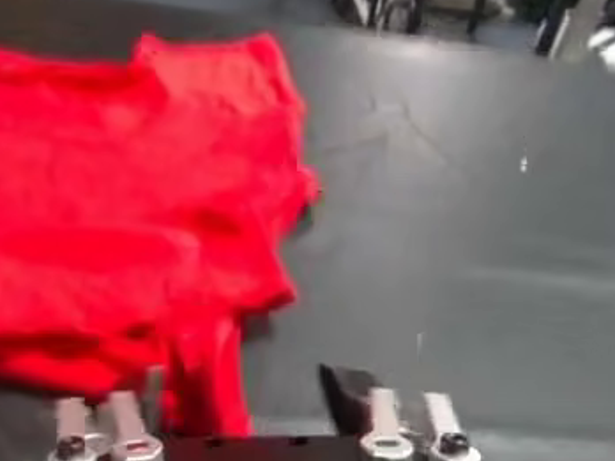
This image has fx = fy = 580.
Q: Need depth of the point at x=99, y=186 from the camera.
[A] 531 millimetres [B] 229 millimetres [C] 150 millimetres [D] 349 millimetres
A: [D] 349 millimetres
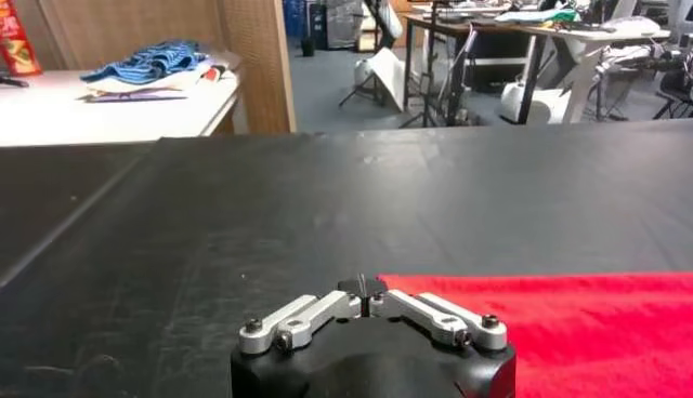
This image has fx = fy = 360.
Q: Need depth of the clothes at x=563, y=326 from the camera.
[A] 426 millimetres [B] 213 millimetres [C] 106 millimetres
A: [B] 213 millimetres
